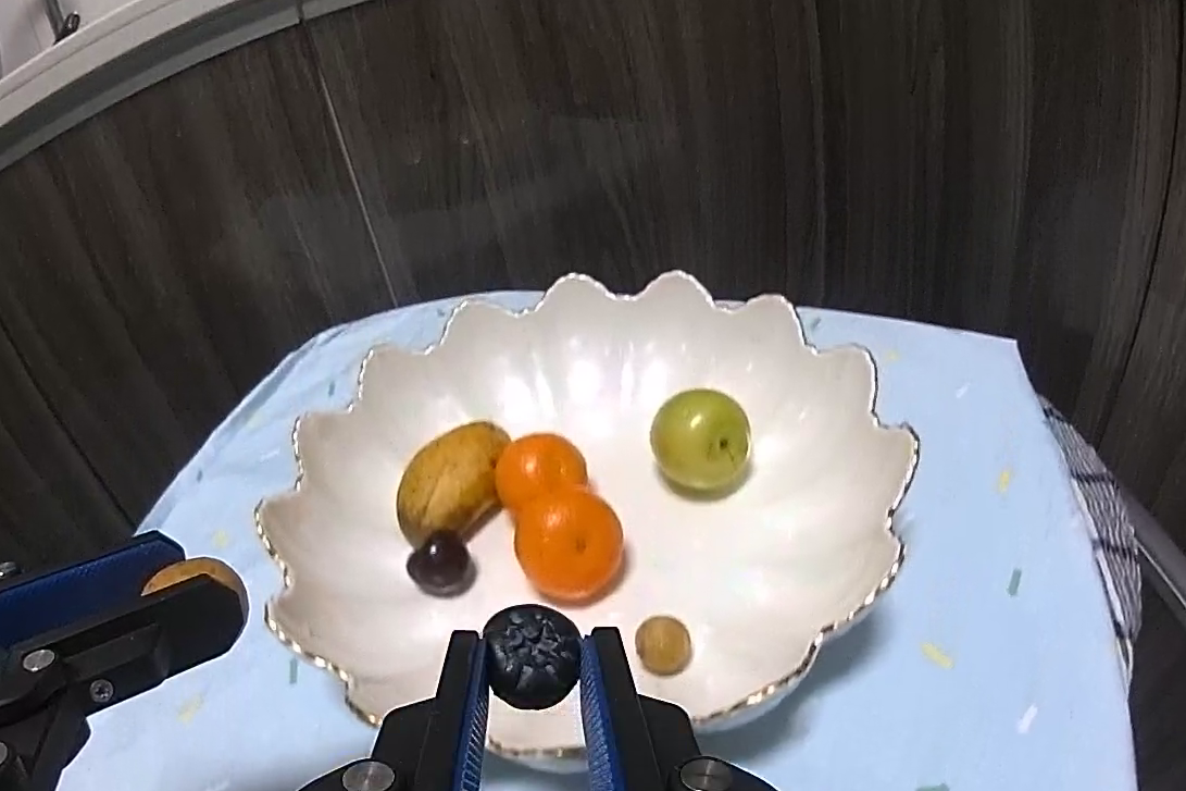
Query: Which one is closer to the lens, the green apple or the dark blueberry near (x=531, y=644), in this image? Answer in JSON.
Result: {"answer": "dark blueberry"}
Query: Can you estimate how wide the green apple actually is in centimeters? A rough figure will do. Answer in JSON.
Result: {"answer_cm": 5}
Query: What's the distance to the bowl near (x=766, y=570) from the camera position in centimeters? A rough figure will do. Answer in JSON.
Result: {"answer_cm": 28}
